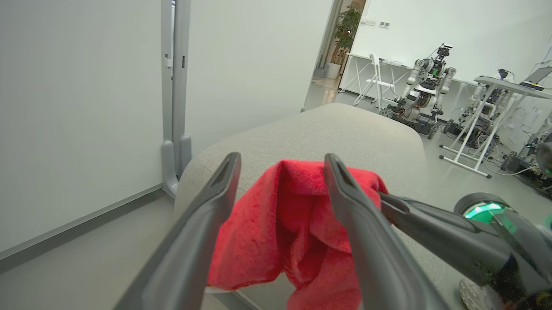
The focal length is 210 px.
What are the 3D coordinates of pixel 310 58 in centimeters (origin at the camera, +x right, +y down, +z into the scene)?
(21.5, -54.9, 128.6)

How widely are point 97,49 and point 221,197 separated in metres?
0.55

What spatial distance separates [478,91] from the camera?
2422mm

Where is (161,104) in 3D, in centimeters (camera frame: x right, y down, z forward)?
(-33.4, -12.7, 61.3)

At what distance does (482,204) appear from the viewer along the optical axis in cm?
15.6

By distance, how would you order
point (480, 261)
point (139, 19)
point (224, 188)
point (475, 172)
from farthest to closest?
point (475, 172), point (139, 19), point (480, 261), point (224, 188)

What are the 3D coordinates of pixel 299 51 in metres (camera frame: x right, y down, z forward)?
(0.130, -0.523, 1.137)

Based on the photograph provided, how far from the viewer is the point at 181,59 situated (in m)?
0.61

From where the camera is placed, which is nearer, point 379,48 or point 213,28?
point 213,28

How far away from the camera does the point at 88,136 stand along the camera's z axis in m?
0.48

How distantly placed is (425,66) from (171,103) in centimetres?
248.0

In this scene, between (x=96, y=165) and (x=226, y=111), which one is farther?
(x=226, y=111)

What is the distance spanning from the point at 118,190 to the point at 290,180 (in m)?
0.68

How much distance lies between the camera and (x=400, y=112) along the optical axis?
240.3 cm

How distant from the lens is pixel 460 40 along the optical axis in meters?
2.79

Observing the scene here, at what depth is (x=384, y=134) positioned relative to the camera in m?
0.80

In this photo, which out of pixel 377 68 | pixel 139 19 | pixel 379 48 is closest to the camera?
pixel 139 19

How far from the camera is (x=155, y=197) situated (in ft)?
2.44

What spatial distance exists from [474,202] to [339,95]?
4.00m

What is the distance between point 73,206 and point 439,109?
2954 millimetres

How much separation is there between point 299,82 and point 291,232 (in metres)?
1.26

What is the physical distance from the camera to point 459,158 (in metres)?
2.04

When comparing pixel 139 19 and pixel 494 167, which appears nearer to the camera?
pixel 139 19
